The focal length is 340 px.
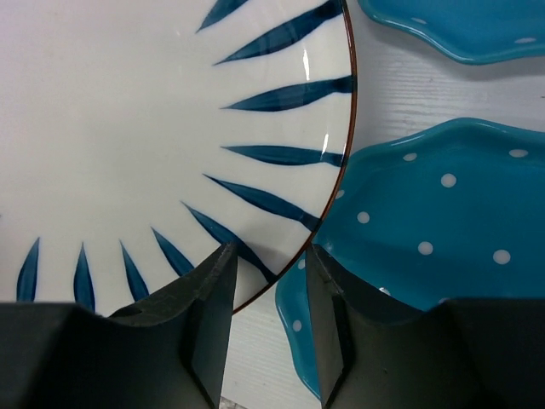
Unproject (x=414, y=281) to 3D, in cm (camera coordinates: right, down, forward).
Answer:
(8.1, 4.4, 18.8)

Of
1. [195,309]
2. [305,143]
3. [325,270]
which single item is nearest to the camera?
[195,309]

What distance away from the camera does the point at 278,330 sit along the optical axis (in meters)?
0.24

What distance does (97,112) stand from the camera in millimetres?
177

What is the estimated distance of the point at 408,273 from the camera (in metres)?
0.19

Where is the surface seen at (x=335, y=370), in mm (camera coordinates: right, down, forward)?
(15, 37, 74)

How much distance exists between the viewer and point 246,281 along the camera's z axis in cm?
15.5

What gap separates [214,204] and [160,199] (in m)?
0.03

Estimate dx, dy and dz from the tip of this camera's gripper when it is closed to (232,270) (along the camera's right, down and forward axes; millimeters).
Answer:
(-15, 6, -16)

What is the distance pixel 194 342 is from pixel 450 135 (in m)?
0.15

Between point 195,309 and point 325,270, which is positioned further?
point 325,270

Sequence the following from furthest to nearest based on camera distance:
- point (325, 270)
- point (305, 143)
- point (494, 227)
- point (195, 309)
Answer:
1. point (494, 227)
2. point (305, 143)
3. point (325, 270)
4. point (195, 309)

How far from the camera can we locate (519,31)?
5.91 inches

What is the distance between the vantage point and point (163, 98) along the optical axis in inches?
6.57

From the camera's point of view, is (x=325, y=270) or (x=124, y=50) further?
(x=124, y=50)

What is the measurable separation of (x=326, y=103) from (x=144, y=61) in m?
0.10

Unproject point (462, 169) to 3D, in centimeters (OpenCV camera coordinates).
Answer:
(9.9, -1.7, 17.0)

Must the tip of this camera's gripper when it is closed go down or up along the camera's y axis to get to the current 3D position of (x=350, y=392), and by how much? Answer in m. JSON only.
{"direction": "down", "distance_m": 0.017}

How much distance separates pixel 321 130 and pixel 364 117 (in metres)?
0.06

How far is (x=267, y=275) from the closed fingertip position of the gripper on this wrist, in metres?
0.01

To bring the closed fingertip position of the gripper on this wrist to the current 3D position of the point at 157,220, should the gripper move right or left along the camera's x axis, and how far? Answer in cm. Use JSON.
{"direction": "left", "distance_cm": 5.6}

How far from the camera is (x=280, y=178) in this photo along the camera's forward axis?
5.88 inches

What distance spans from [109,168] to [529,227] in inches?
8.42

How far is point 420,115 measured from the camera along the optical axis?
0.18m

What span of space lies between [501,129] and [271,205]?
110mm

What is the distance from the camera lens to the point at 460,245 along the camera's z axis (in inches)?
6.90
